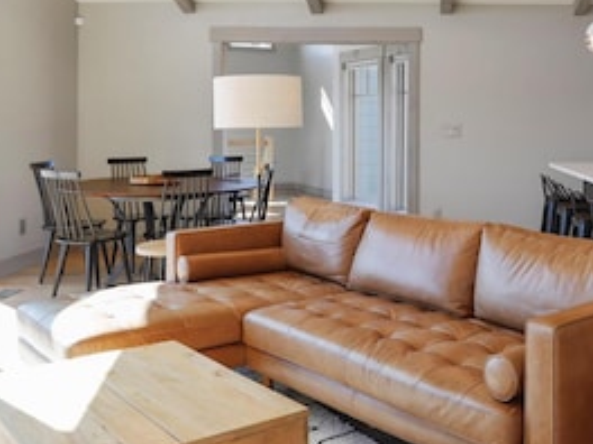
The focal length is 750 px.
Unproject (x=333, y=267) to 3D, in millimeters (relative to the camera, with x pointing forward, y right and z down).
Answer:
(3878, 205, 224)

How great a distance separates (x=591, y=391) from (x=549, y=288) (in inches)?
22.4

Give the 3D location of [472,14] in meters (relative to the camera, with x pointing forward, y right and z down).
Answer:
(7.03, 1.73, -2.05)

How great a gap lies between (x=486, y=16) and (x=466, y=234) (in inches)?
177

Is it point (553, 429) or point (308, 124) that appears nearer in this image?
point (553, 429)

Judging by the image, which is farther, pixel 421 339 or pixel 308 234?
pixel 308 234

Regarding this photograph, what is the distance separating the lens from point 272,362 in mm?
3348

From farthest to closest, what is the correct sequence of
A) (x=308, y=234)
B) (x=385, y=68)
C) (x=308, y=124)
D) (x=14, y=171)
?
(x=308, y=124) > (x=385, y=68) > (x=14, y=171) > (x=308, y=234)

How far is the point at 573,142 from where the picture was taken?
701 centimetres

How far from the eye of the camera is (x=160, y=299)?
3.60 metres

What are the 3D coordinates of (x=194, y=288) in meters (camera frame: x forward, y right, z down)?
(3.84, -0.46, 0.30)

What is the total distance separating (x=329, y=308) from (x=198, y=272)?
0.88m

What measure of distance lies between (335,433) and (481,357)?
0.84 m

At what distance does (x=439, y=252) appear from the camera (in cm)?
323

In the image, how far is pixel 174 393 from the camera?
2.41m

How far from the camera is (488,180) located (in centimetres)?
721

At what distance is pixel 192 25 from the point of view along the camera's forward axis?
7.63 meters

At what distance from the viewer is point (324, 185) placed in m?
11.1

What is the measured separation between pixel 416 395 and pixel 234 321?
1.17 metres

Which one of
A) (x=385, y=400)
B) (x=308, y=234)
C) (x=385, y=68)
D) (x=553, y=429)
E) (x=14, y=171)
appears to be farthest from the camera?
(x=385, y=68)

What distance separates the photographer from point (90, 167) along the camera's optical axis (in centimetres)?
802

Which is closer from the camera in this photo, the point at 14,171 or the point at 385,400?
the point at 385,400

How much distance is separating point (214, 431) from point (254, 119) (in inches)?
108
